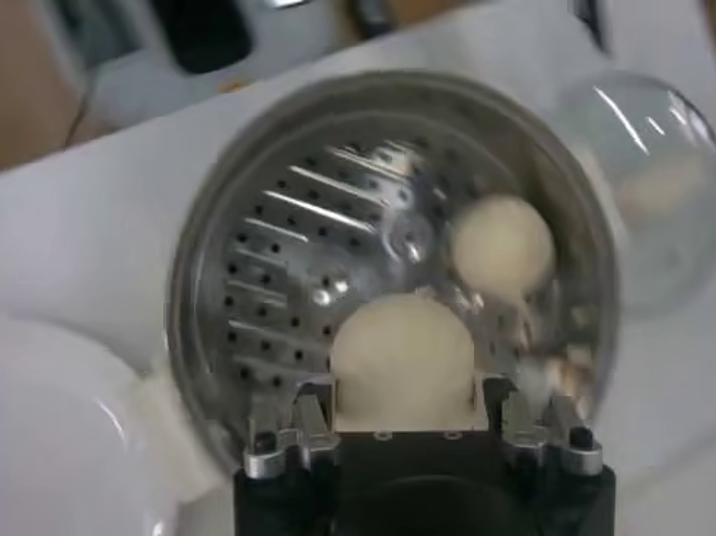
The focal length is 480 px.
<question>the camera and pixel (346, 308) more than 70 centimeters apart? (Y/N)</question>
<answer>N</answer>
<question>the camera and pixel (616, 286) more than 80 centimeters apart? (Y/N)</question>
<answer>N</answer>
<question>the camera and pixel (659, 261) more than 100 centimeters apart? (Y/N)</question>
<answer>N</answer>
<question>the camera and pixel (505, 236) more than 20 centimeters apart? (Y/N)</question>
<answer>Y</answer>
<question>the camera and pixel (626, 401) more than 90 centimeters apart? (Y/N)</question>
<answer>N</answer>
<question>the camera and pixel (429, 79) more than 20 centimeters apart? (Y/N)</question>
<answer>Y</answer>
